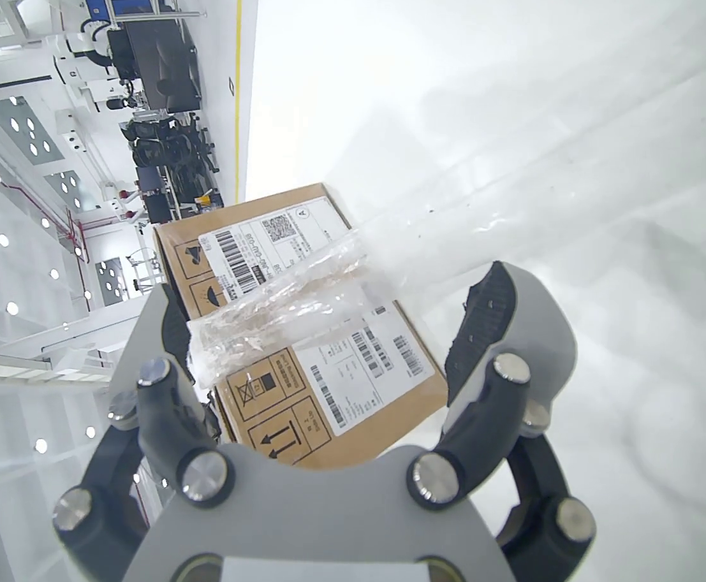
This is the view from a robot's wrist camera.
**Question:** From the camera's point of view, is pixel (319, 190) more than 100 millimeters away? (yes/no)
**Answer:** yes

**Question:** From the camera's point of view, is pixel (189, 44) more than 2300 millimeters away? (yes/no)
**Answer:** yes

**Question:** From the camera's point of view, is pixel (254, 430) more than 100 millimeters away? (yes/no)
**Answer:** yes

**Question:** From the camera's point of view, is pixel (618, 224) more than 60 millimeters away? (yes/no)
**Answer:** yes

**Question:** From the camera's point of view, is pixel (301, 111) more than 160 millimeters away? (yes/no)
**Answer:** yes

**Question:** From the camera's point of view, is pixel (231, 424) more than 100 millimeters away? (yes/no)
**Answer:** yes

